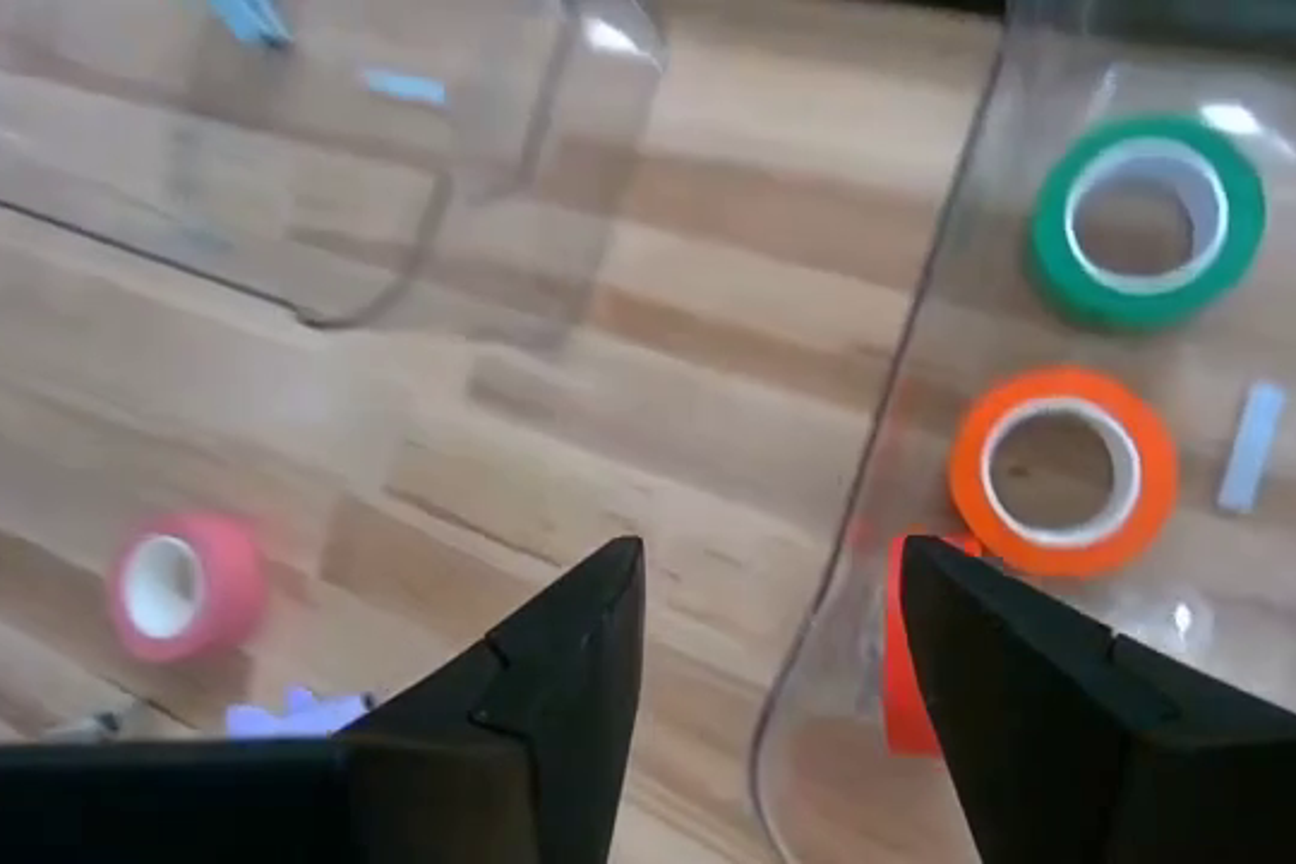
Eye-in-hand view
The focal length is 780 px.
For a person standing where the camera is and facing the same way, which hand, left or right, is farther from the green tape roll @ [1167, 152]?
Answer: Left
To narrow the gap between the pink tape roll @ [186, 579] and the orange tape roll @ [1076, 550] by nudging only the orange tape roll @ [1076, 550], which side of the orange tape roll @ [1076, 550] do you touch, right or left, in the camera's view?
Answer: Right
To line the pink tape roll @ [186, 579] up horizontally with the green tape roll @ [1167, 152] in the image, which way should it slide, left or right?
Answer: Right
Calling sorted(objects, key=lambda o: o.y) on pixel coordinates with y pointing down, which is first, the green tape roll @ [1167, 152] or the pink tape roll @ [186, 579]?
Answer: The green tape roll
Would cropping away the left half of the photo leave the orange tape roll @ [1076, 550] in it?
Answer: Yes
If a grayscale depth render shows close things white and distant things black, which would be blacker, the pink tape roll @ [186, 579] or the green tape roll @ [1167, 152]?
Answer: The pink tape roll
